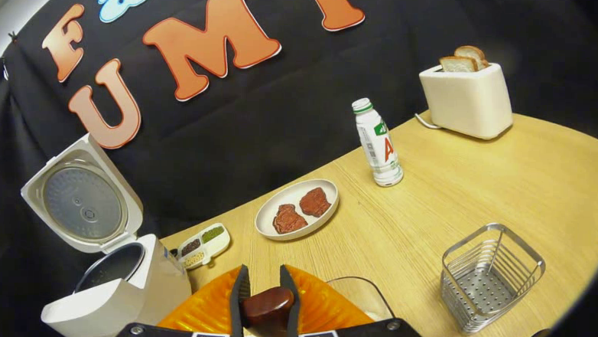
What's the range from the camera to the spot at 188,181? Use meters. 0.794 meters.
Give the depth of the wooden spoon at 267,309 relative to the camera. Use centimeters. 9.2 centimeters.
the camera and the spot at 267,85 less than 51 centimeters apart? No.
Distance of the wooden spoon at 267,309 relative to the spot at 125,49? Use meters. 0.914 meters.
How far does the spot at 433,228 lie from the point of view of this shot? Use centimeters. 29.8 centimeters.
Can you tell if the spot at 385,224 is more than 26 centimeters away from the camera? Yes.
